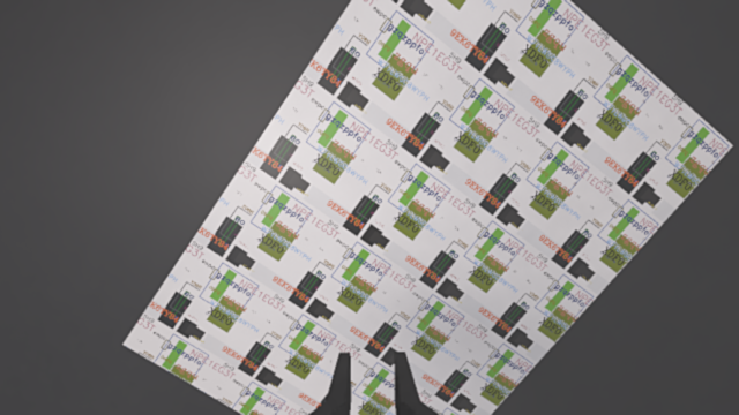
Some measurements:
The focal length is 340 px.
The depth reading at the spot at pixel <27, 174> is 183 millimeters.
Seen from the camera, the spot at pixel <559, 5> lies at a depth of 172 millimeters.
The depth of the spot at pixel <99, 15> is 169 millimeters.
